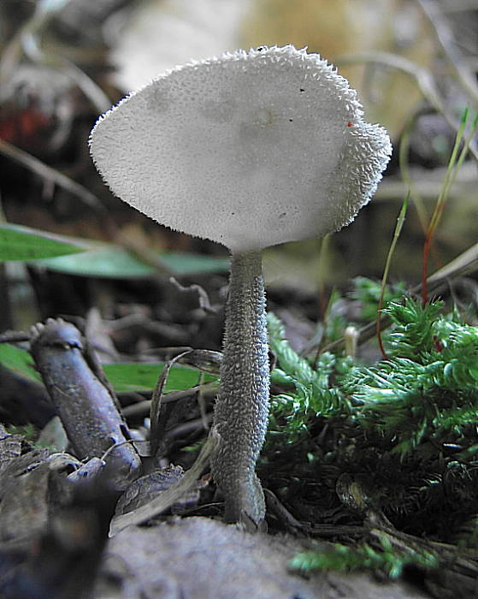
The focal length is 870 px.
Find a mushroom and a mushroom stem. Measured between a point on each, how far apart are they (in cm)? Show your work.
Mushroom: at (244, 199), depth ~ 9.1 cm
Mushroom stem: at (242, 391), depth ~ 9.2 cm
Difference across the image ~ 2.0 cm
Depth difference = 9.2 - 9.1 = 0.1 cm
Total distance = sqrt(difference across the image**2 + depth difference**2) = sqrt(2.0**2 + 0.1**2) = 2.0 cm
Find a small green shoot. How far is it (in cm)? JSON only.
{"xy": [386, 269], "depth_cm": 10.5}
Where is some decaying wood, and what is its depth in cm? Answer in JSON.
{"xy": [84, 399], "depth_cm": 10.3}
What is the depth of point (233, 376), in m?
0.093
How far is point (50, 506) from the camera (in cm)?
8.2
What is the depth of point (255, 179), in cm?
8.9
